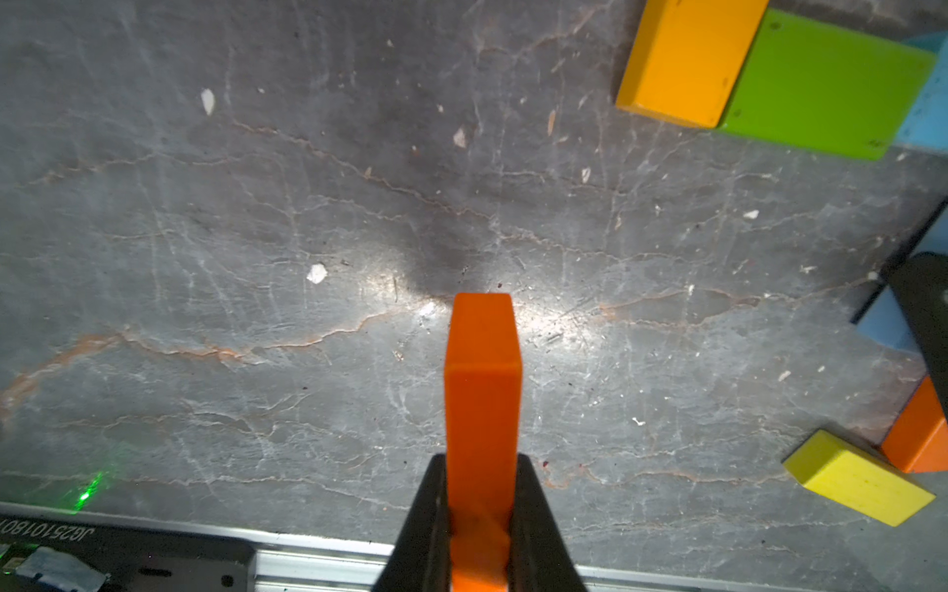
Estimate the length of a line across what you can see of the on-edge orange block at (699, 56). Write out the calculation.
Real span ≈ 3.1 cm
Edges: (636, 36), (740, 69)
Apparent span = √((740 - 636)² + (69 - 36)²) = 109 px
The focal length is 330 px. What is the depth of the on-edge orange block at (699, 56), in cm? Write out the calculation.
Distance from the camera = focal length × real span / apparent span = 330 × 3.1 / 109 = 9.4 cm
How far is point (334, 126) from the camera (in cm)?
10.8
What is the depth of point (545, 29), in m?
0.102
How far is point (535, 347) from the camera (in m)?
0.147
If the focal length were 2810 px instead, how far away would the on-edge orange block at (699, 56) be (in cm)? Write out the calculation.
Distance from the camera = focal length × real span / apparent span = 2810 × 3.1 / 109 = 79.9 cm
